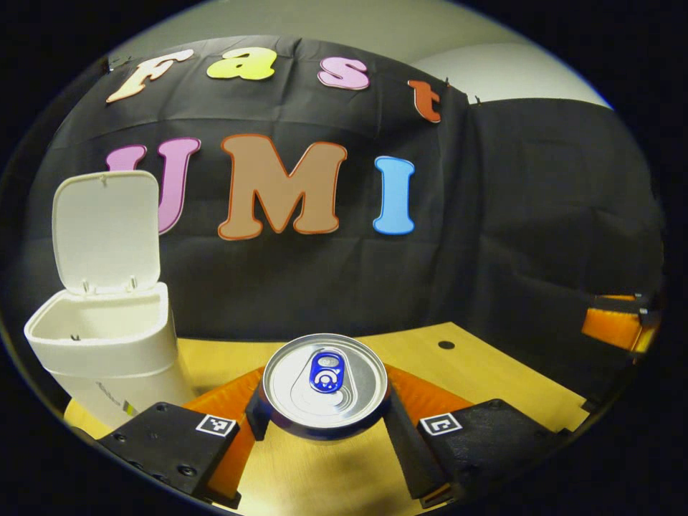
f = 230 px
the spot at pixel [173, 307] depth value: 0.498 metres
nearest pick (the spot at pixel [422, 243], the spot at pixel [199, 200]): the spot at pixel [199, 200]
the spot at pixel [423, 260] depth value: 0.726 metres
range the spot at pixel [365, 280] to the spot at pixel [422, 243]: 0.234 metres
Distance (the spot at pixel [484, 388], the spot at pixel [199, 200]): 0.848 metres
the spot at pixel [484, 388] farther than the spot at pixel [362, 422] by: 0.274 metres
